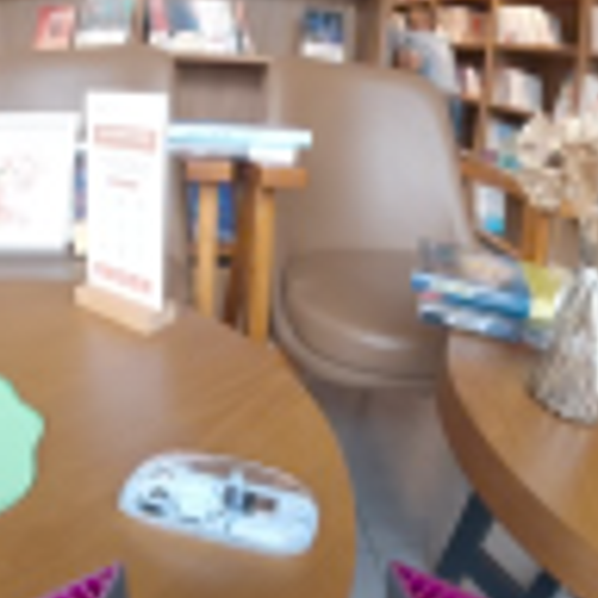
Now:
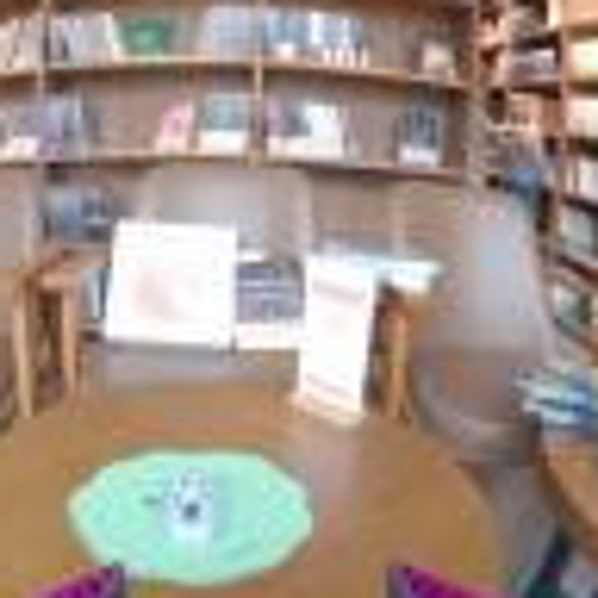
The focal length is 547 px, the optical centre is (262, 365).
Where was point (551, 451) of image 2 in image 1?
[460, 370]
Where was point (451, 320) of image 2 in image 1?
[342, 216]
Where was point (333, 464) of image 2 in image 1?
[102, 383]
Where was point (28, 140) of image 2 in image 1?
out of view
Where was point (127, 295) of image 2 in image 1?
out of view
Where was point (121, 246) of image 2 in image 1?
out of view
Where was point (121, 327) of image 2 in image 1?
out of view
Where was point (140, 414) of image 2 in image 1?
out of view
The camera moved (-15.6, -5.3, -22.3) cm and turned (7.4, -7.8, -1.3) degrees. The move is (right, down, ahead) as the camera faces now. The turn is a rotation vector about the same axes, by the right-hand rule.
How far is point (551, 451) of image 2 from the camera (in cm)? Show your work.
In image 1: (460, 370)
Lens distortion: too large to triangulate
Depth by eye: about 69.3 cm
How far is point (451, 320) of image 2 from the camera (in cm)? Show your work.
In image 1: (342, 216)
Lens distortion: too large to triangulate
Depth by eye: about 133.9 cm
